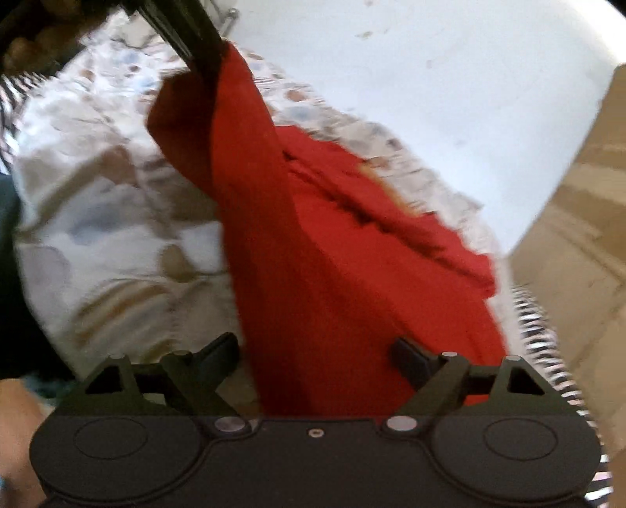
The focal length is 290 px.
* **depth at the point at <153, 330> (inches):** 5.7
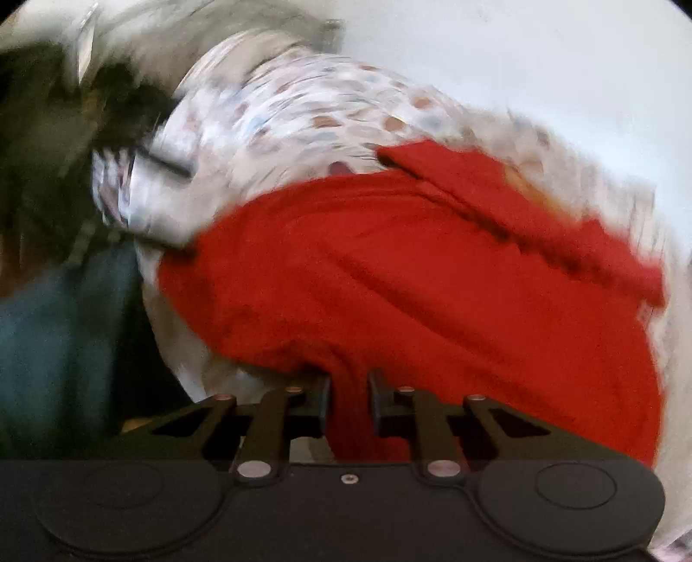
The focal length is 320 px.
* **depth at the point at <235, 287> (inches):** 8.8
